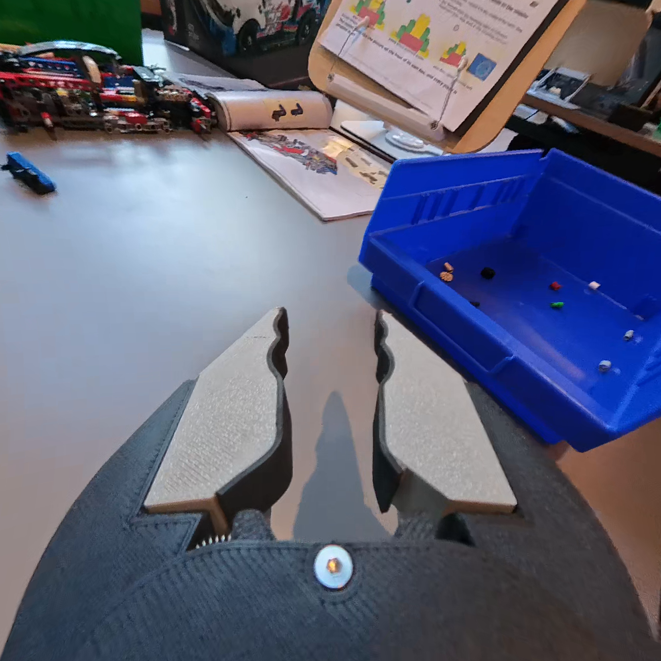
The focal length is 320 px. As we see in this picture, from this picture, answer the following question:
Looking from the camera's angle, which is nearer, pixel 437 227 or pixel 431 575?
pixel 431 575

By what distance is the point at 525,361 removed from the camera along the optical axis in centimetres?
19.0

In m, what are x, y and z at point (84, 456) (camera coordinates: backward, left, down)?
(-0.154, 0.119, 0.061)

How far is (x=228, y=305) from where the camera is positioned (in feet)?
0.805

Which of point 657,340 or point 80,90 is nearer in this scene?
point 657,340

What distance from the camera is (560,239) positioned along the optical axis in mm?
389

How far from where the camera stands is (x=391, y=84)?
0.489 metres

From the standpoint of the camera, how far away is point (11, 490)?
13.9 centimetres

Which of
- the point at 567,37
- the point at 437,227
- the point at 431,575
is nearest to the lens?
the point at 431,575

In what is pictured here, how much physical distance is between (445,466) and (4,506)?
0.182 metres

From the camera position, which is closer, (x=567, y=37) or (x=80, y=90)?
(x=80, y=90)

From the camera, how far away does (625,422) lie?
0.163 metres

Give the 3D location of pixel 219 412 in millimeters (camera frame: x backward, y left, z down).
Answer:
(-82, 29, 21)

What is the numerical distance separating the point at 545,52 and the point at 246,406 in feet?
1.867

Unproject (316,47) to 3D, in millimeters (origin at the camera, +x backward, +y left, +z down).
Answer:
(-548, 24, -459)

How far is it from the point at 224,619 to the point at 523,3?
2.087 ft

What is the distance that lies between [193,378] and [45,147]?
33.8cm

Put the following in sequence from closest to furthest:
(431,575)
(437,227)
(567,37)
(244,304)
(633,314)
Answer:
(431,575) → (244,304) → (437,227) → (633,314) → (567,37)

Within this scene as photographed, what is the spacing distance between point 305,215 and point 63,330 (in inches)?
9.81

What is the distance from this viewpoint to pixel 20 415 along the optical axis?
16.1 cm

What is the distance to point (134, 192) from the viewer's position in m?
0.323

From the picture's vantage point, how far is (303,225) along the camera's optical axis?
35.0cm

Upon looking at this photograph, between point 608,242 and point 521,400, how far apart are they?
0.929 ft
